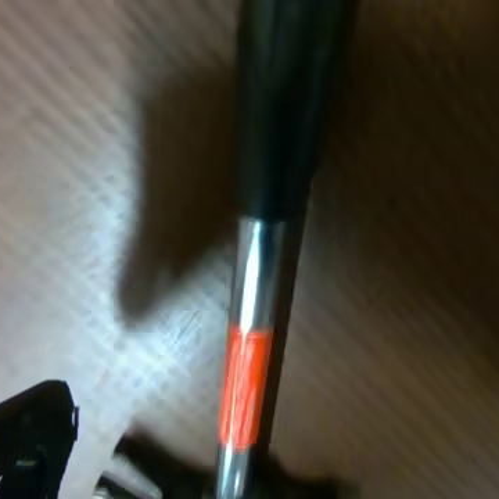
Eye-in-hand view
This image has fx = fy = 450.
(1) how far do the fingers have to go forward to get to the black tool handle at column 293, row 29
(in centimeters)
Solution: 0.9
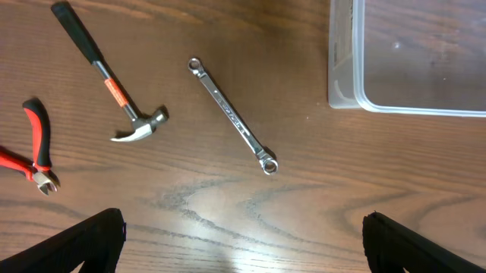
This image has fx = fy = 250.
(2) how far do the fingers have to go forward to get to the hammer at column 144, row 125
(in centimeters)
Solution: 19.0
